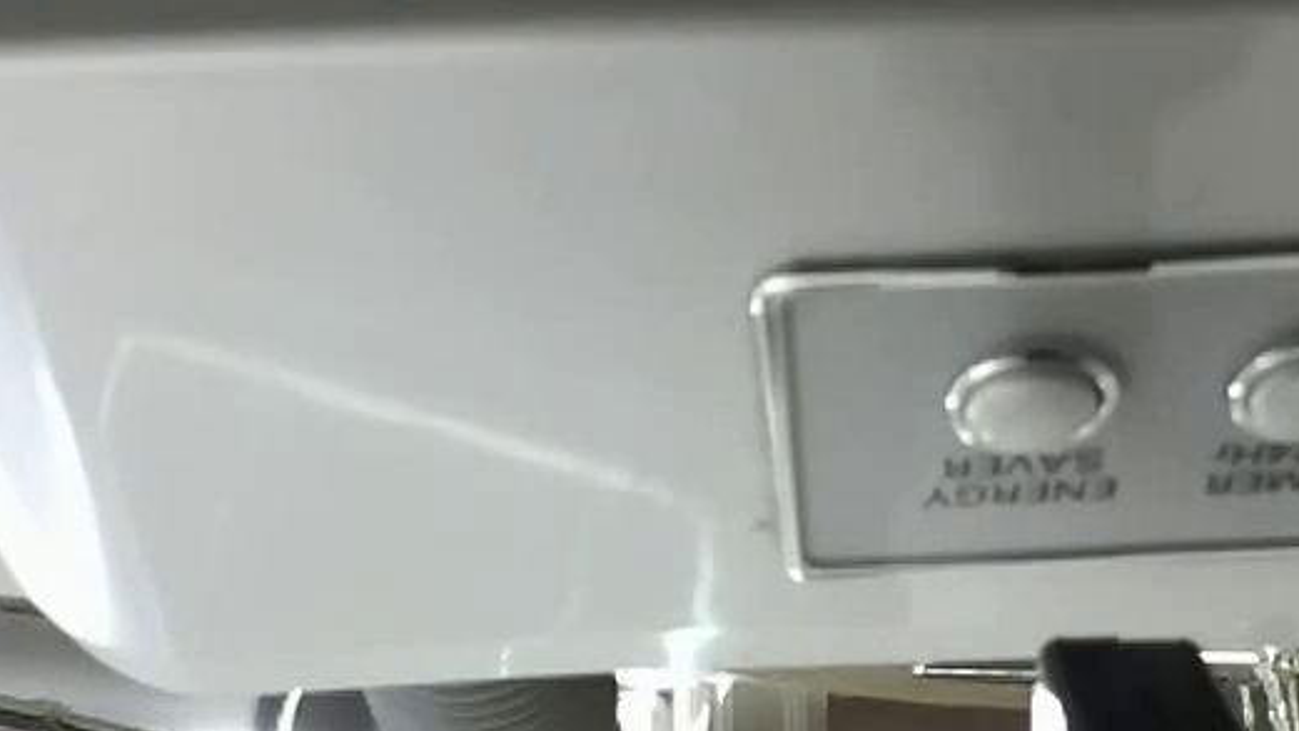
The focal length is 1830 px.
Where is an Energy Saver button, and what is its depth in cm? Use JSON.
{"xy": [1030, 402], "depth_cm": 16.6}
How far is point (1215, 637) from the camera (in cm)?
20.7
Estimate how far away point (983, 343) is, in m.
0.162
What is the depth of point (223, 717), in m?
1.178
